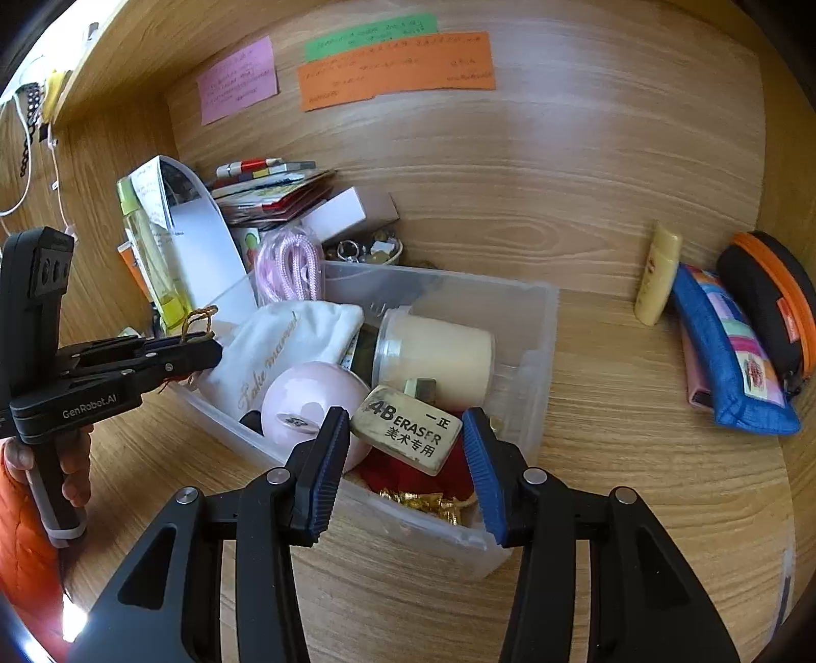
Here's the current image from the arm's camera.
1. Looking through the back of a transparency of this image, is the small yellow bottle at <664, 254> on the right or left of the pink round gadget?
Left
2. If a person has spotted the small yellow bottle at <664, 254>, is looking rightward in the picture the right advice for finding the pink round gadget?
No
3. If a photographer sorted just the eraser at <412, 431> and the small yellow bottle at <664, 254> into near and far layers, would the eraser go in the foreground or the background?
The foreground
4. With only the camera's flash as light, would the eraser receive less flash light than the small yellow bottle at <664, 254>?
No
